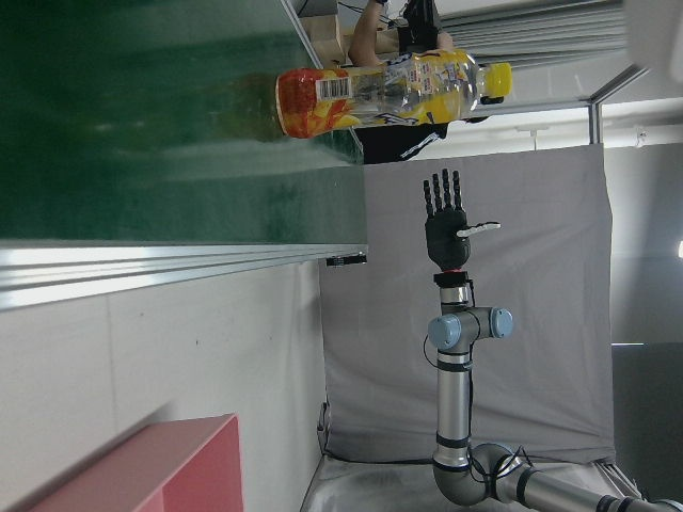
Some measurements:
Distance of pixel (431, 104) from the lens?
I'd say 0.48 m.
Any idea how far pixel (408, 376) is from pixel (0, 257)?
1.57 m
Is pixel (89, 96) nearer the camera than pixel (567, 428) is?
Yes
depth from camera for pixel (408, 376)
That's 1.63 m.
Need to know the nearer one: pixel (464, 186) or pixel (0, 257).
Going with pixel (0, 257).
Along the viewing direction, how far away is pixel (391, 283)?
Pixel (391, 283) sits about 1.63 m away.
